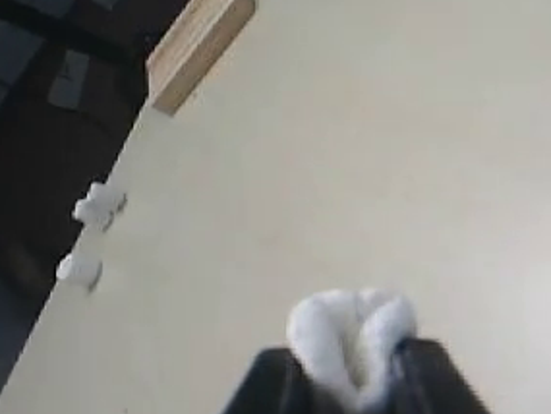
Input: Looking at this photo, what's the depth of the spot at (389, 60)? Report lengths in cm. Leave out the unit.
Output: 49.4
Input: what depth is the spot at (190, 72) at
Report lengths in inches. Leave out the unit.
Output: 26.9
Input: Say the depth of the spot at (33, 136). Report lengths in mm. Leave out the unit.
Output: 1694
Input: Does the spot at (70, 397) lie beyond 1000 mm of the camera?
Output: No
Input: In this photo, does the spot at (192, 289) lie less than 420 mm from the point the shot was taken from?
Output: No
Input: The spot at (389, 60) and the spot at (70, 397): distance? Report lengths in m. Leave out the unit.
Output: 0.352
